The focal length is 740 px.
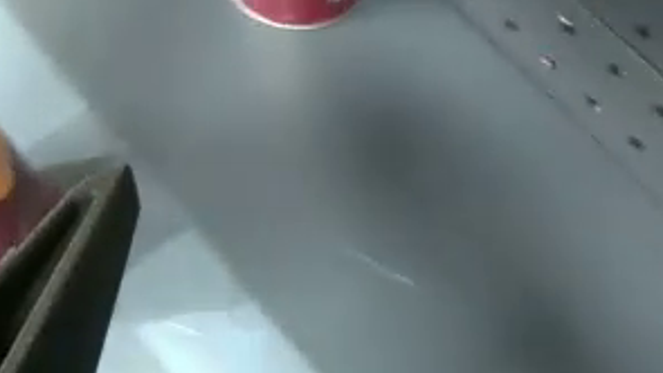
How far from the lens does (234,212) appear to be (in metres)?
0.313

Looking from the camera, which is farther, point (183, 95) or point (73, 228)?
point (183, 95)

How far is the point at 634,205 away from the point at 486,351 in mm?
94

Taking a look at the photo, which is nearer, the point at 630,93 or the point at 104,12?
the point at 630,93

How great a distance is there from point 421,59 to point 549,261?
0.111 m

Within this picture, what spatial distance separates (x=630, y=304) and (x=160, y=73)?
0.229m

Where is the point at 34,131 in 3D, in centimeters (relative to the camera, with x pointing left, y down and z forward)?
(12.7, -2.3, 32.4)

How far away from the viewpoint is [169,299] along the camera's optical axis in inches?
11.68

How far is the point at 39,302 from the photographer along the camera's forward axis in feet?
0.299

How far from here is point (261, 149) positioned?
0.325 metres

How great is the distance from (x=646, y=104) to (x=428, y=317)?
121 millimetres

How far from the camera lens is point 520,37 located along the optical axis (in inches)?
12.82

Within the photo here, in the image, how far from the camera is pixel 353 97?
1.105 feet

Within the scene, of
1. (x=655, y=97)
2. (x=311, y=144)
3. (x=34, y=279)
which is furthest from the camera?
(x=311, y=144)

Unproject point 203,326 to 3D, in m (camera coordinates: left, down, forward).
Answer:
(0.050, 0.056, 0.293)

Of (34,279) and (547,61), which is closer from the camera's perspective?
(34,279)

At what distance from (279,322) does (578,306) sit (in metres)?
0.124

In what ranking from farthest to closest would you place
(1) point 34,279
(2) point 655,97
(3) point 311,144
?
(3) point 311,144 → (2) point 655,97 → (1) point 34,279

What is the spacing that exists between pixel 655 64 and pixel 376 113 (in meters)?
0.120

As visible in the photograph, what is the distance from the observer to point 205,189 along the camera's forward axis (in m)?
0.316

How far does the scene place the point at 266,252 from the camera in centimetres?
30.6

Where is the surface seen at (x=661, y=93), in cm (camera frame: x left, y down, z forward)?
(-12.6, -3.6, 27.5)

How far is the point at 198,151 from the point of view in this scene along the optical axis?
32.4 centimetres
